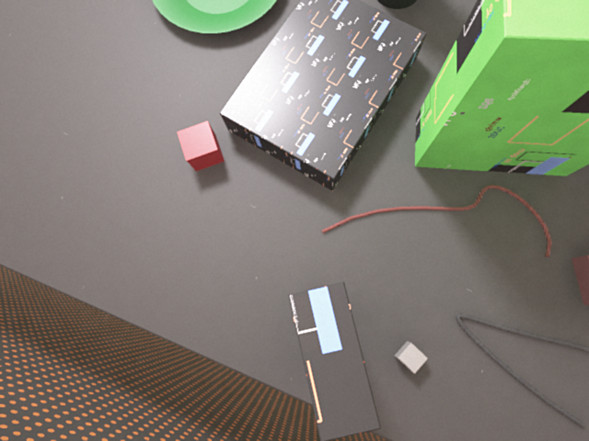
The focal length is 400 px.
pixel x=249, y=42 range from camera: 48.5 centimeters
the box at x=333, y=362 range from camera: 24.0 centimeters
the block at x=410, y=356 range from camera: 38.0 centimeters
